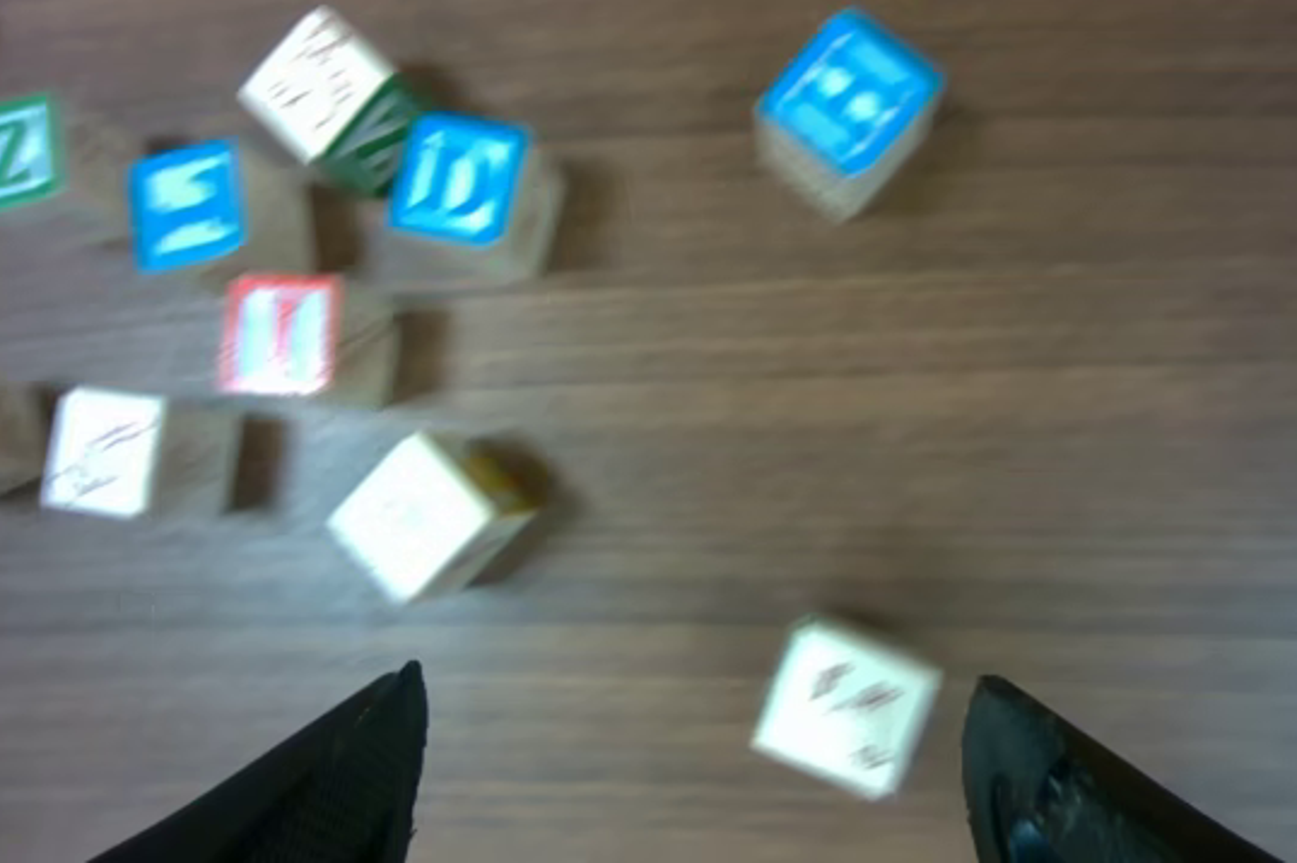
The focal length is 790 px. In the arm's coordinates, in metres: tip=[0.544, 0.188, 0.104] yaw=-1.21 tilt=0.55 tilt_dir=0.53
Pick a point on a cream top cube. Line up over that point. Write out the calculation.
Cream top cube: at (307, 90)
Where the gripper would land: (738, 608)
Gap right in the image ≈ -0.113 m
Gap up in the image ≈ 0.134 m
Image right, in the arm's axes = (cos(yaw), sin(yaw)) = (cos(-1.21), sin(-1.21)) = (0.353, -0.936)
Image up, in the arm's axes = (-sin(yaw), cos(yaw)) = (0.936, 0.353)
Move = gap right · image right + gap up · image up = -0.113 · (0.353, -0.936) + 0.134 · (0.936, 0.353) = (0.086, 0.153) m
Goal = tip + move = (0.544, 0.188) + (0.086, 0.153) = (0.630, 0.341) m
Distance to move = √(0.086² + 0.153²) = 0.176 m
Lined up already (within 0.02 m)? 0.176 ≥ 0.02, so no
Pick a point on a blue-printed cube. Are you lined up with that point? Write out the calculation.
Blue-printed cube: at (478, 184)
Where the gripper would land: (738, 608)
Gap right in the image ≈ -0.062 m
Gap up in the image ≈ 0.104 m
Image right, in the arm's axes = (cos(yaw), sin(yaw)) = (cos(-1.21), sin(-1.21)) = (0.353, -0.936)
Image up, in the arm's axes = (-sin(yaw), cos(yaw)) = (0.936, 0.353)
Move = gap right · image right + gap up · image up = -0.062 · (0.353, -0.936) + 0.104 · (0.936, 0.353) = (0.075, 0.095) m
Goal = tip + move = (0.544, 0.188) + (0.075, 0.095) = (0.619, 0.283) m
Distance to move = √(0.075² + 0.095²) = 0.121 m
Lined up (within 0.02 m)? 0.121 ≥ 0.02, so no
